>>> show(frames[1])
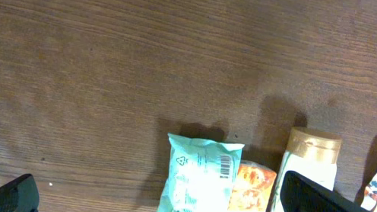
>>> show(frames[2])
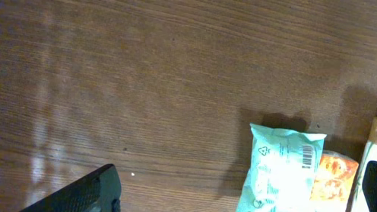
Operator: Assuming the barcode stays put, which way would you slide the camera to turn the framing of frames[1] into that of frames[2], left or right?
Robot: left
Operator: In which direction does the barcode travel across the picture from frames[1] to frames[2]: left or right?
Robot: right
